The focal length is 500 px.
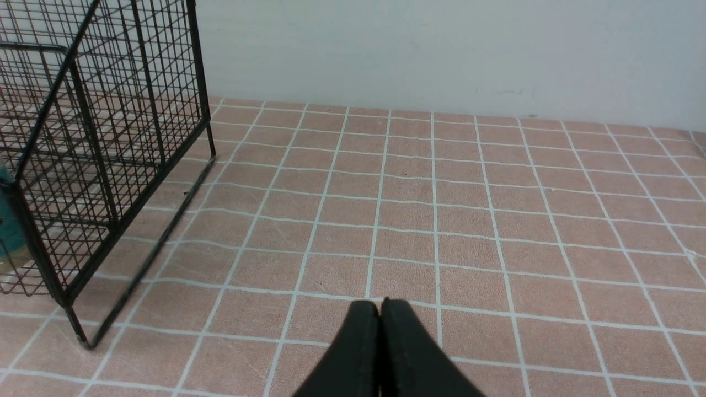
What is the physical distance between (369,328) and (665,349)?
0.961 ft

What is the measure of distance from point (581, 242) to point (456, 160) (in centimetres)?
14.9

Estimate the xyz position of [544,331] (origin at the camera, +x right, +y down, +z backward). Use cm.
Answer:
(11.6, 7.9, -32.2)

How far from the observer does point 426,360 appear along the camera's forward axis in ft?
0.283

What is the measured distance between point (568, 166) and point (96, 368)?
1.415ft

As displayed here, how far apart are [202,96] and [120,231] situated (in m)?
0.169

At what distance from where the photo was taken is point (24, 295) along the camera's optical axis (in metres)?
0.331

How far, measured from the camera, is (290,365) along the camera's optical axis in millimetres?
295

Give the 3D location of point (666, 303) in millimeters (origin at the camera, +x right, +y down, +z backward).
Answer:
(209, 66, -347)

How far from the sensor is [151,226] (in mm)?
395

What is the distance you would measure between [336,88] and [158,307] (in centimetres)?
34.8

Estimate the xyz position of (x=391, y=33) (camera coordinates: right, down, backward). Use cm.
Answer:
(3.1, -18.9, -54.4)

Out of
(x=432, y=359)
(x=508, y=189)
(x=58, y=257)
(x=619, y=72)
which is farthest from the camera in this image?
(x=619, y=72)

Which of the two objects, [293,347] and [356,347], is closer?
[356,347]

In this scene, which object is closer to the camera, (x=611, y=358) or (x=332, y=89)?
(x=611, y=358)

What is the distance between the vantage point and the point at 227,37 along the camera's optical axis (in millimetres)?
565

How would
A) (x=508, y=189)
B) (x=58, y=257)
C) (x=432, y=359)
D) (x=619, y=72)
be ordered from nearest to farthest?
(x=432, y=359), (x=58, y=257), (x=508, y=189), (x=619, y=72)

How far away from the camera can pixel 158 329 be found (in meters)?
0.313

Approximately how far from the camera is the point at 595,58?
0.539 metres

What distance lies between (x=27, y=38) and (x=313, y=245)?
0.467 m

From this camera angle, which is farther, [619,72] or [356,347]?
[619,72]

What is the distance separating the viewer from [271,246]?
0.381 meters

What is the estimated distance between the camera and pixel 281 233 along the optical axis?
0.394 metres
